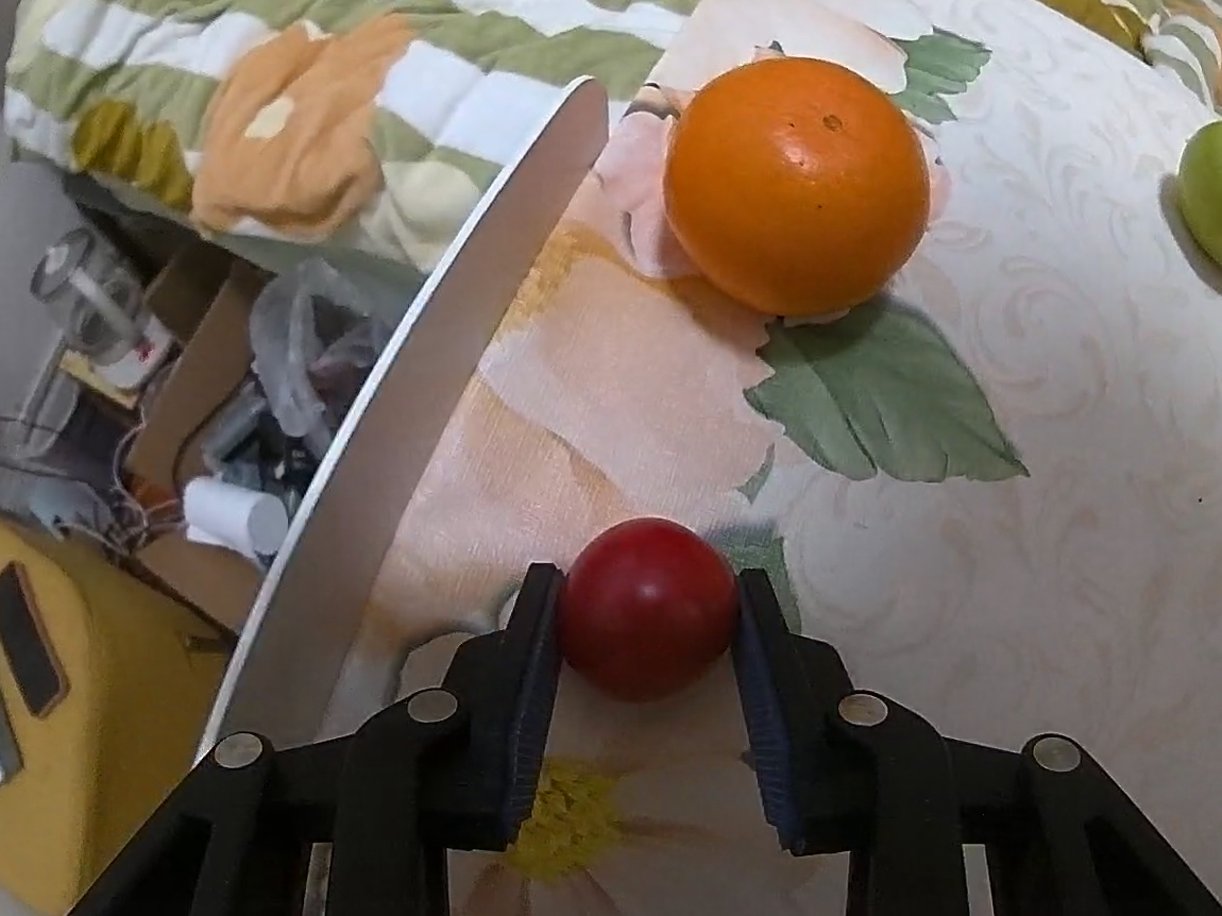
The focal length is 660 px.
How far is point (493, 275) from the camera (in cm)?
12.5
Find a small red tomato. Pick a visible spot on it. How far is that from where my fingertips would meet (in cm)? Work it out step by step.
Where the fingertips would meet: at (647, 589), depth ≈ 13.1 cm
Small red tomato: at (650, 595), depth ≈ 10.1 cm
Ahead = object depth - fingertip depth = 10.1 - 13.1 = -3.0 cm
Right of the fingertips ≈ 0.1 cm
Down from the fingertips ≈ -0.7 cm
Total distance = sqrt(ahead^2 + right^2 + down^2) = sqrt((-3.0)^2 + 0.1^2 + (-0.7)^2) = 3.1 cm
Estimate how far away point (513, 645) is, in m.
0.092
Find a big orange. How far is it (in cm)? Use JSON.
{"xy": [798, 183], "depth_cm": 11.3}
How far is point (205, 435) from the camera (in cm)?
65.0
